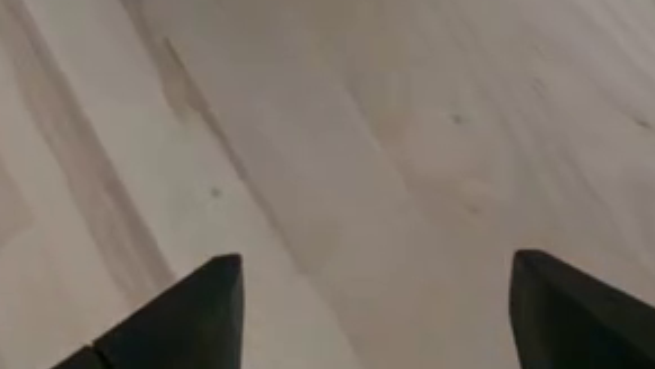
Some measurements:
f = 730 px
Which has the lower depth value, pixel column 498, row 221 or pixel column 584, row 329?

pixel column 584, row 329

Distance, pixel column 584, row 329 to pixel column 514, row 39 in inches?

6.3 inches

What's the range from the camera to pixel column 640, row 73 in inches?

8.5 inches

